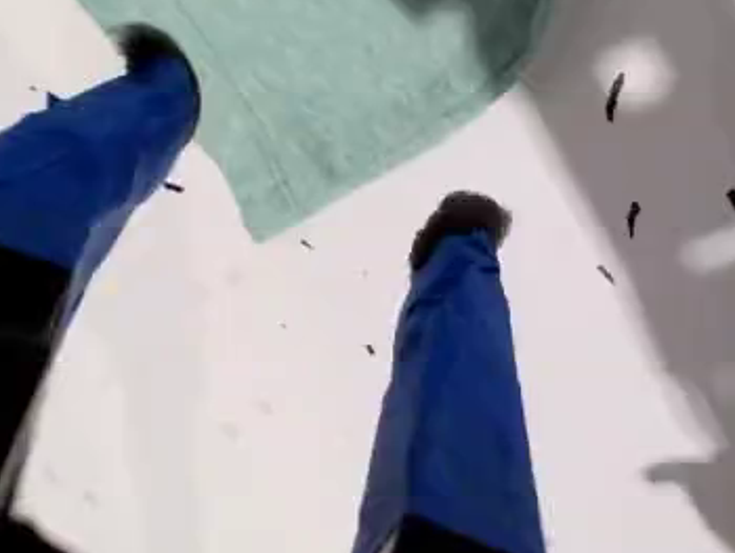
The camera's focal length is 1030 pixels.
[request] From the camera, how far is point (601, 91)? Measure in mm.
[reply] approx. 211 millimetres
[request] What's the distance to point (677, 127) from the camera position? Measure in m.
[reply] approx. 0.208 metres
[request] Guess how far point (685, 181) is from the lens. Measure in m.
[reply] approx. 0.213 metres
